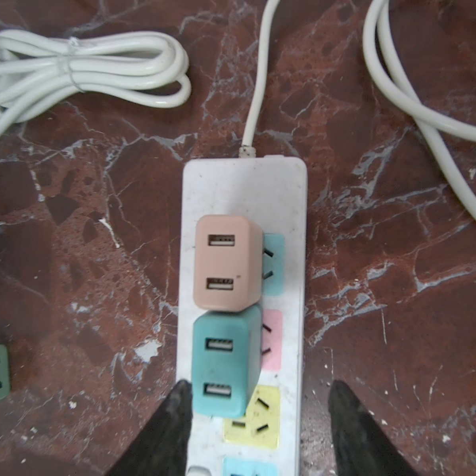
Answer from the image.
<question>Ranked by vertical place in the image, with rank 1 nearest the top edge, which of the white power strip or the pink plug at (x=226, y=264) has the lower-numbered rank?
a. the white power strip b. the pink plug</question>
<answer>a. the white power strip</answer>
<question>To crop the pink plug at (x=226, y=264) out of the photo while keeping the teal plug at (x=223, y=362), which edge should you trim from: bottom or top?
a. top b. bottom</question>
<answer>a. top</answer>
<question>Pulling a blind down over this picture from the top, which disappears first: the teal plug at (x=223, y=362) or the white power strip?
a. the white power strip b. the teal plug</question>
<answer>a. the white power strip</answer>
